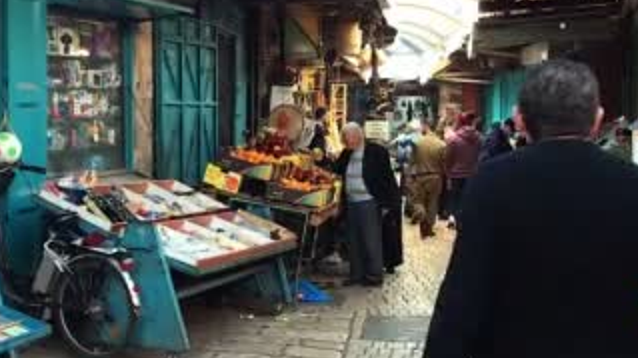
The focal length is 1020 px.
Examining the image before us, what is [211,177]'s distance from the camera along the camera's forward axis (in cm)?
987

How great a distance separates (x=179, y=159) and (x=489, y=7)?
3992mm

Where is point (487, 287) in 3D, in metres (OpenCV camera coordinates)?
(0.42, 0.27, 2.64)

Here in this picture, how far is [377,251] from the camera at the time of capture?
34.1 feet

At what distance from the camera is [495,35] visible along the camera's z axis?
11526mm

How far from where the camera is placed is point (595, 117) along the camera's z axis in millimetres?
2742

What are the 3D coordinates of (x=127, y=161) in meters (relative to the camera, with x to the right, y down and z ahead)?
(-1.94, -0.18, 10.17)

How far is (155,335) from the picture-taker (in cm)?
679

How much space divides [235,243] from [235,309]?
40.0 inches

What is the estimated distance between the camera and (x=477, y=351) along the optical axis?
9.00 feet

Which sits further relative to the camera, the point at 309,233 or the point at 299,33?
the point at 299,33

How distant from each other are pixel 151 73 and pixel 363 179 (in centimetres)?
247

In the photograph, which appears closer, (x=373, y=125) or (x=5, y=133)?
(x=5, y=133)

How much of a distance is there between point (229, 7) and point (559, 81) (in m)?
10.6

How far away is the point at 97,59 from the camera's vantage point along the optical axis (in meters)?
9.62

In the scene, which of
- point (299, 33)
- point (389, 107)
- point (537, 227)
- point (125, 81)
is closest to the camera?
point (537, 227)

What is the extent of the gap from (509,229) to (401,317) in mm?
6433

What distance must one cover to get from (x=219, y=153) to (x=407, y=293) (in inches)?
143

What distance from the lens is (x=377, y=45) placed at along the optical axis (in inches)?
940

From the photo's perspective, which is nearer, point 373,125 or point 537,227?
point 537,227

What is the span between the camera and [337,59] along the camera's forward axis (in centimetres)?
2021

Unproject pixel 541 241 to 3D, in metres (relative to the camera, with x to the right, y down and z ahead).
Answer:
(0.55, 0.16, 2.61)

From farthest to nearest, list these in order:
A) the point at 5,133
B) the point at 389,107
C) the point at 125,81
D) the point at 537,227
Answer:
the point at 389,107
the point at 125,81
the point at 5,133
the point at 537,227
